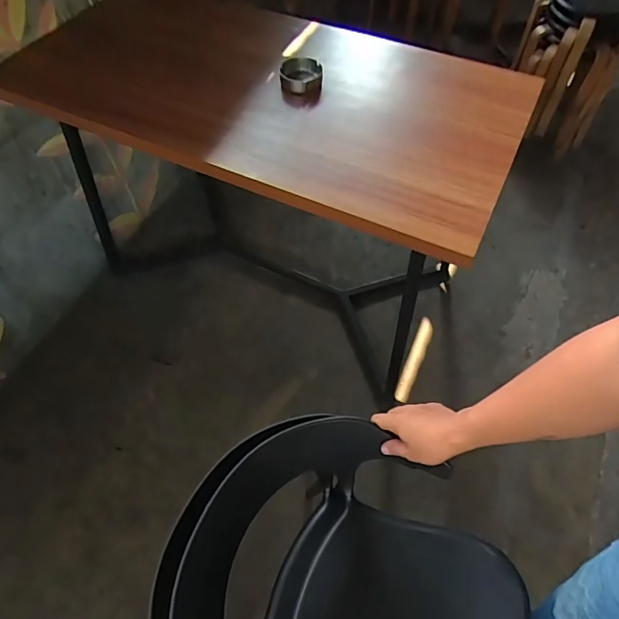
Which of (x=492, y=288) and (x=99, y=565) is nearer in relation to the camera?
(x=99, y=565)

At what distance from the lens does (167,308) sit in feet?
5.461

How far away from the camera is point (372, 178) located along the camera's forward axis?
896 mm

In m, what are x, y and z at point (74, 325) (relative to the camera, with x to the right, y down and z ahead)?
(-0.824, 0.055, 1.613)

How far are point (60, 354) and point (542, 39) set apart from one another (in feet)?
7.328

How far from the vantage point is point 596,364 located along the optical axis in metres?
0.407

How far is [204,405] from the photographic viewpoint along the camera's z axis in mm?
1437

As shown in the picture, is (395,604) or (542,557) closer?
(395,604)

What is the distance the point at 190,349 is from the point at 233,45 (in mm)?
928

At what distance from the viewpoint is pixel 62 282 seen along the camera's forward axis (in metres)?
1.582

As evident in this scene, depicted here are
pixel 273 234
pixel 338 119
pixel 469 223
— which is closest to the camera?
pixel 469 223

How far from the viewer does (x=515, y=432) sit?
1.620ft

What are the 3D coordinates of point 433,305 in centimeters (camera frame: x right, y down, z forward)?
(44.4, -1.4, 162.5)

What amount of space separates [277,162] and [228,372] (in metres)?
0.803

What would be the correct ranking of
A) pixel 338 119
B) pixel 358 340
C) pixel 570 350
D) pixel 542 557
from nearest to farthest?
pixel 570 350 → pixel 338 119 → pixel 542 557 → pixel 358 340

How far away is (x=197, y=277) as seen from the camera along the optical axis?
1.714 metres

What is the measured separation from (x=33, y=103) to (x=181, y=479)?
3.338 ft

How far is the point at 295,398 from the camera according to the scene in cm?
144.7

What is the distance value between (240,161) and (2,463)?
1192mm

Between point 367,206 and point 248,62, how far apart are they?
57.3 cm

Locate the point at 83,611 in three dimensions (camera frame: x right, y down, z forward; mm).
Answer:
(-568, 759, 1167)

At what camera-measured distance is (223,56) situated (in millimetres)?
1111

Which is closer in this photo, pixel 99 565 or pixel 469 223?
pixel 469 223
